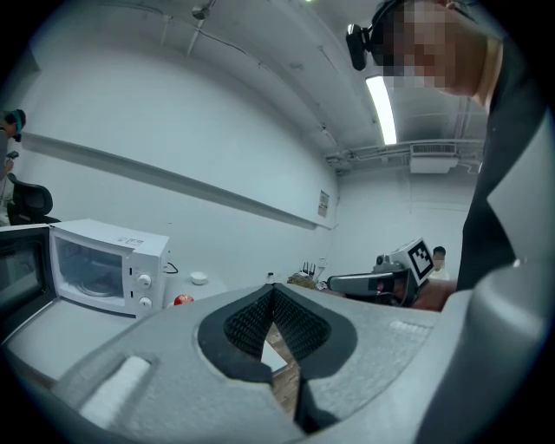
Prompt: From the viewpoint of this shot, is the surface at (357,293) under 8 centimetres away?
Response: no

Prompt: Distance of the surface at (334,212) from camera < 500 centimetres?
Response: yes

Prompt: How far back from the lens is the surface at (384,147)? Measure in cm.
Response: 205 centimetres

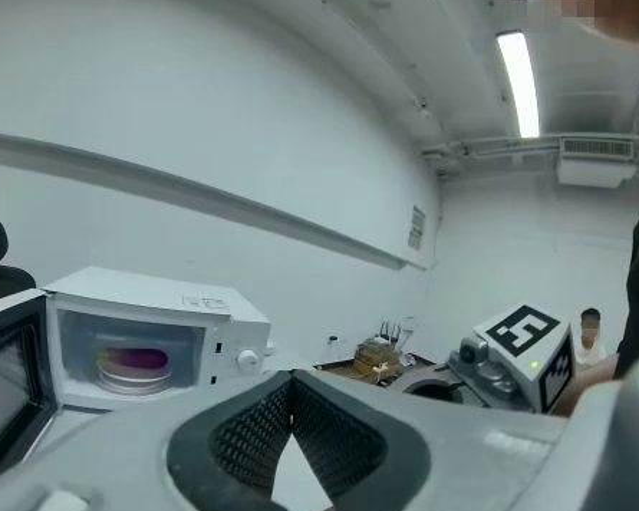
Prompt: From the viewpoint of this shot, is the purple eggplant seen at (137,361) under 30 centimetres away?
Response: no

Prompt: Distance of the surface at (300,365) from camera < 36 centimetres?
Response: no

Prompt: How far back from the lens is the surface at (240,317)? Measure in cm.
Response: 39 centimetres

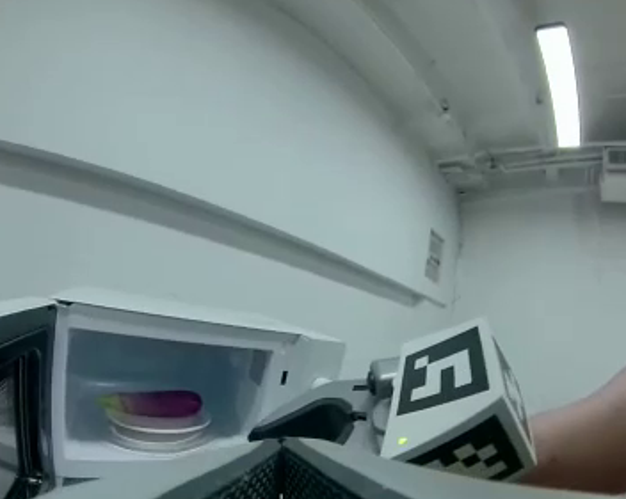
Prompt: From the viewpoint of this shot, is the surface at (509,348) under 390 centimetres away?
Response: yes

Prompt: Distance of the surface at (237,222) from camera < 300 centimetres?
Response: yes

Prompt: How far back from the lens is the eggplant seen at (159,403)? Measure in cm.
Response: 36 centimetres

